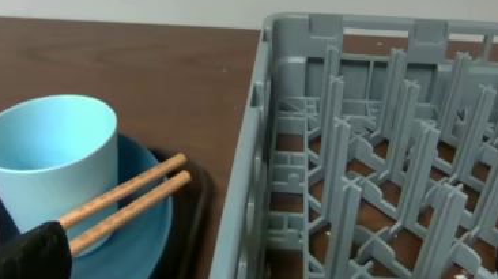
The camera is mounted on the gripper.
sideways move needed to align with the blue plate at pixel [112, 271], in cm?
About 10.2 cm left, I think.
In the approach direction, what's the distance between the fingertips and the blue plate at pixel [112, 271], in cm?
Still 13.2 cm.
